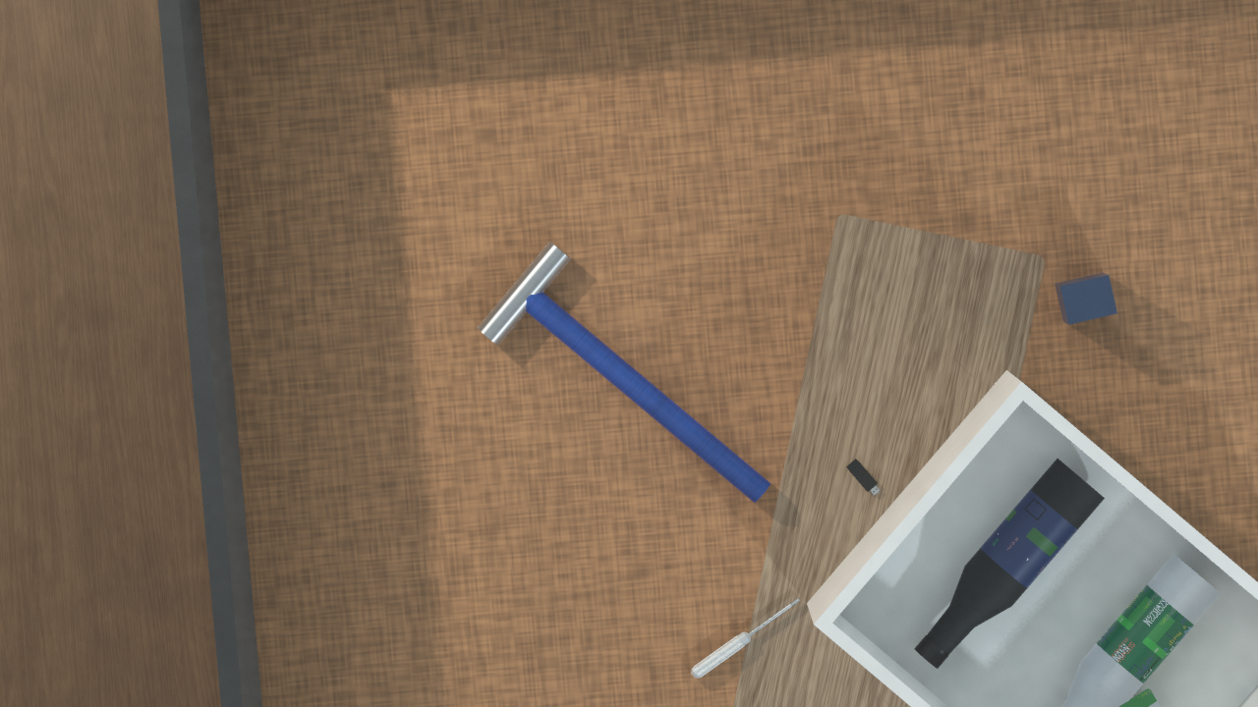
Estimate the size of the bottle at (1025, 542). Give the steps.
True size ~ 23.1 cm
Edges: (925, 659), (1080, 478)
Size in pixels = sqrt((1080 - 925)**2 + (659 - 478)**2) = 238 px
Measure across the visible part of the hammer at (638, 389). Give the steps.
True size ~ 31.5 cm
Edges: (514, 285), (762, 493)
Size in pixels = sqrt((762 - 514)**2 + (493 - 285)**2) = 324 px
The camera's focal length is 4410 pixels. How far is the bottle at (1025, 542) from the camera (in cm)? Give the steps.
Distance from the camera = focal length * true size / size in pixels = 4410 * 23.1 / 238 = 428.0 cm
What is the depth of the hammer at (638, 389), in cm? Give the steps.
Distance from the camera = focal length * true size / size in pixels = 4410 * 31.5 / 324 = 428.8 cm
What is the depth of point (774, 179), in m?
4.286
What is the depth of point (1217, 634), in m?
4.309
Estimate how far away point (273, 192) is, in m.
4.288
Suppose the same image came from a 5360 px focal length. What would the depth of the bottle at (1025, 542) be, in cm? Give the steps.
Distance from the camera = focal length * true size / size in pixels = 5360 * 23.1 / 238 = 520.2 cm
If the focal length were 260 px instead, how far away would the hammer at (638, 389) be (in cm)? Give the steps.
Distance from the camera = focal length * true size / size in pixels = 260 * 31.5 / 324 = 25.3 cm
